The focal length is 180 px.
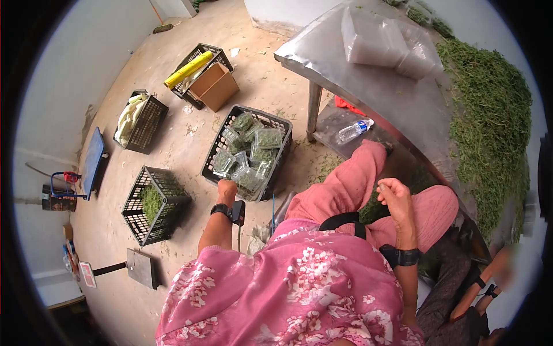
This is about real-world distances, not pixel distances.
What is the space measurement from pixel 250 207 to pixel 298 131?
23.32 inches

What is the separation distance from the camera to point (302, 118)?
3.734 ft

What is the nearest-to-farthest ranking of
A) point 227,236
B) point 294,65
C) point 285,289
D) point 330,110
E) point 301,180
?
1. point 285,289
2. point 294,65
3. point 227,236
4. point 330,110
5. point 301,180

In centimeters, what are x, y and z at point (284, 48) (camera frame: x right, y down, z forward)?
(0.3, -31.1, 34.2)

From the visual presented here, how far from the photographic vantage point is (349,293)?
0.617 feet

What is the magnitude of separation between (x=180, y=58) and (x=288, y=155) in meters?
1.536

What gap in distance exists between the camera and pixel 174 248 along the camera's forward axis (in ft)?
3.815

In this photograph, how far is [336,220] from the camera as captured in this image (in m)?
0.384

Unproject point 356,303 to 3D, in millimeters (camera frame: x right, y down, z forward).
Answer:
(99, 169, 181)

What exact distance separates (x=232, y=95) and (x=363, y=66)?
1.104m

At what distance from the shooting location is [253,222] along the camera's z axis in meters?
1.117

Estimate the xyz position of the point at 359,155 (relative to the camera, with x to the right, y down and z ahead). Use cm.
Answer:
(22.6, -6.6, 48.6)

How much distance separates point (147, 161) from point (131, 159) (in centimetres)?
29.4

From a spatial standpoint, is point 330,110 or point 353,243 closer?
point 353,243

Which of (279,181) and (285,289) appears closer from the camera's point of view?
(285,289)

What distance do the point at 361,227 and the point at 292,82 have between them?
1.136 m

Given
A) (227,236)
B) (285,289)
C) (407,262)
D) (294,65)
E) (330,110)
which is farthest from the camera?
(330,110)

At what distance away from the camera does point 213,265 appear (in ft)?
0.730

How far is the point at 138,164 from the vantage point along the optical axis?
1246 millimetres

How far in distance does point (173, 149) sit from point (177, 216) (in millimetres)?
528

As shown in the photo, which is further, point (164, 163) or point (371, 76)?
point (164, 163)

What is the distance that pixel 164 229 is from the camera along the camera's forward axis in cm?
110.1

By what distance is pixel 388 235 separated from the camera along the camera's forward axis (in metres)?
0.370
